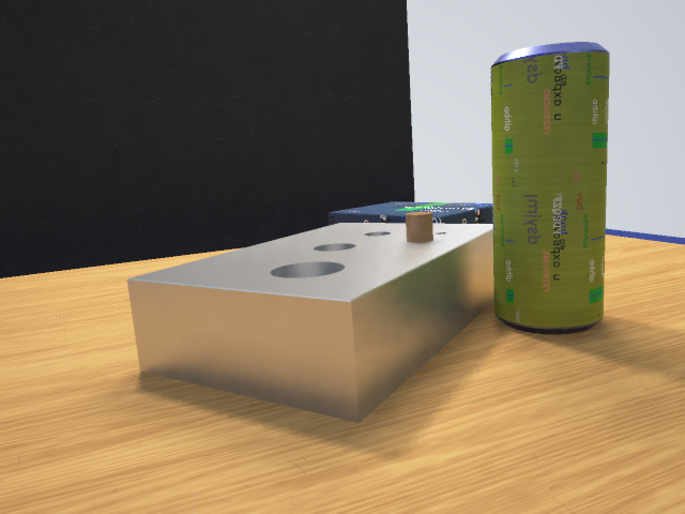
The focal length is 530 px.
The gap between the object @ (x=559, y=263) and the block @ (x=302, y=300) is 0.009 metres.
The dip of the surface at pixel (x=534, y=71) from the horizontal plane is 90°.
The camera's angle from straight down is 79°.
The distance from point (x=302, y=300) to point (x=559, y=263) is 0.130 metres.
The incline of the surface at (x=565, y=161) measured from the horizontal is 90°.
